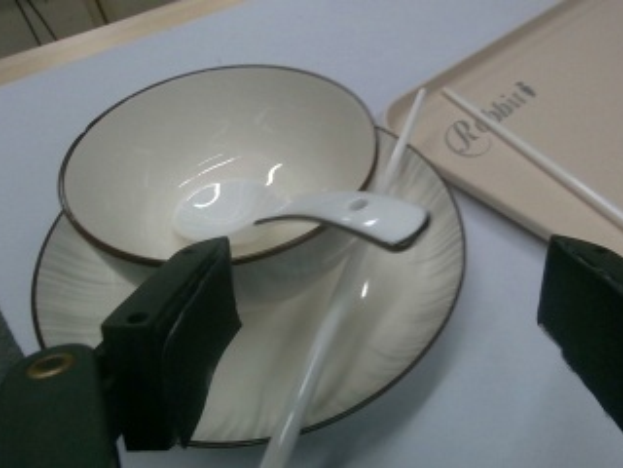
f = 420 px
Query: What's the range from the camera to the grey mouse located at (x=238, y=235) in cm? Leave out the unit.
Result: not in frame
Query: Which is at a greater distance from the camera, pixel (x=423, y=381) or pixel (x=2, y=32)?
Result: pixel (x=2, y=32)
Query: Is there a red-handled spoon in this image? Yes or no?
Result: no
